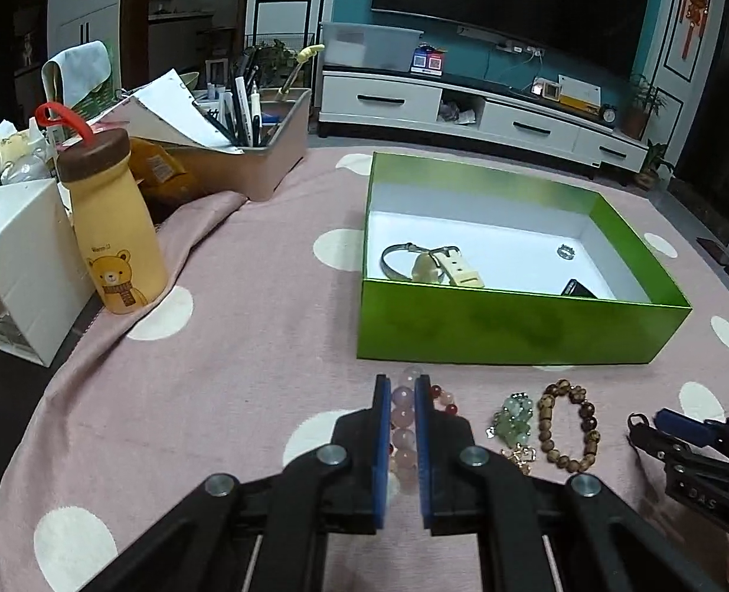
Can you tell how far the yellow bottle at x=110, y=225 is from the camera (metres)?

It's roughly 0.217 m from the lens.

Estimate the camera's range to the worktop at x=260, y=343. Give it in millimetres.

The depth is 256 mm.

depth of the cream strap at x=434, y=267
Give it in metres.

Looks like 0.251 m.

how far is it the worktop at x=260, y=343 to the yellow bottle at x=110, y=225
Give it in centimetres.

Roughly 14.7 cm in a straight line.

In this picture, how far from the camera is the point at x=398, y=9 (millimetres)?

Depth: 1497 mm.

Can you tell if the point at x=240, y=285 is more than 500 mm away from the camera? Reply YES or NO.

NO

